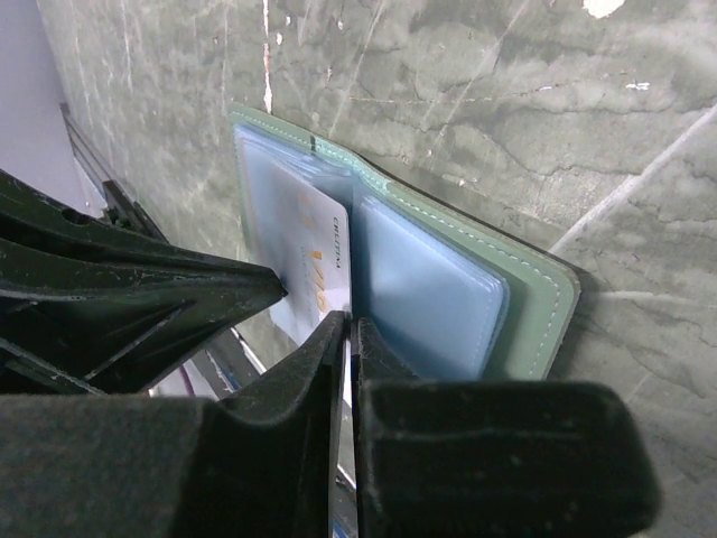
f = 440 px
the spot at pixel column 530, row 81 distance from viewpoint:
91 mm
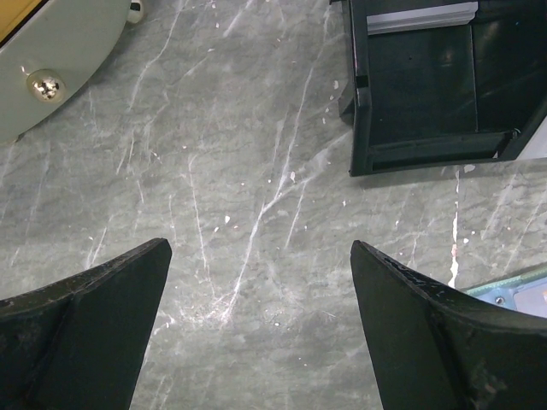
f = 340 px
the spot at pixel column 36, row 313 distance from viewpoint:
70 mm
